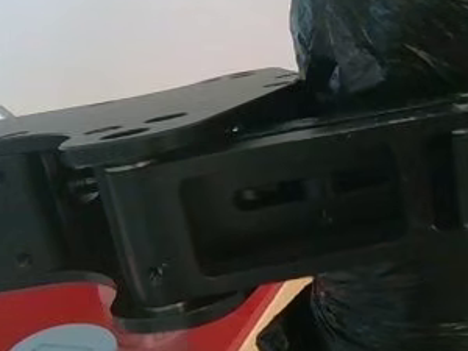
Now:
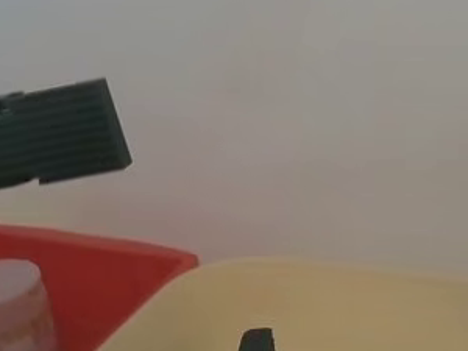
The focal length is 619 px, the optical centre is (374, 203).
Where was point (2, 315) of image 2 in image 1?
hidden
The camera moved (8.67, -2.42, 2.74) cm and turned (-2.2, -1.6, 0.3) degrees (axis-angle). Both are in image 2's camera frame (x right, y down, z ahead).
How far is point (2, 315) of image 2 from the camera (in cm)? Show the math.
In image 1: hidden, so can't triangulate
Depth by eye ≈ 33.6 cm
